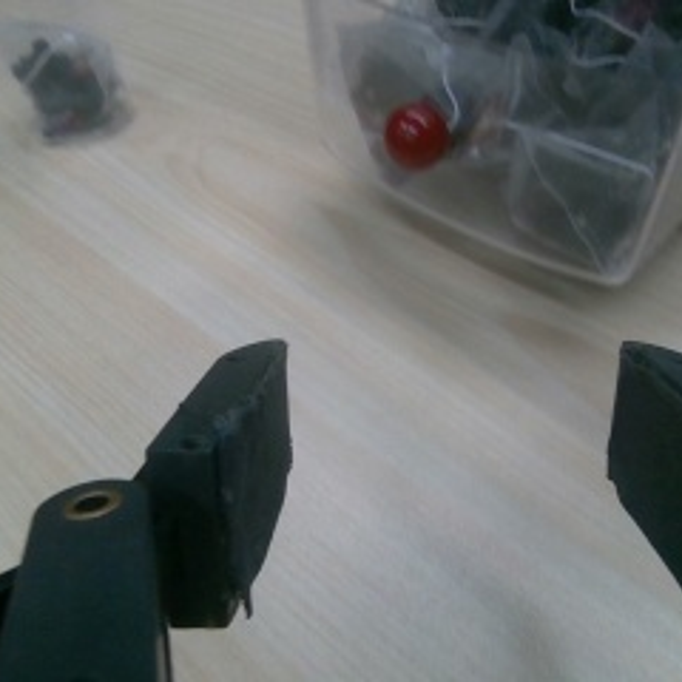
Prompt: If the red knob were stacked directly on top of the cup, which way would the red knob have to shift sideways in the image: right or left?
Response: Left

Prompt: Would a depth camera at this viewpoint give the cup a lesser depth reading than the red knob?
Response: No

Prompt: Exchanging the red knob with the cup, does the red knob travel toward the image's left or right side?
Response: Left

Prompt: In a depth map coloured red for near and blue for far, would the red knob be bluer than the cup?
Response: No

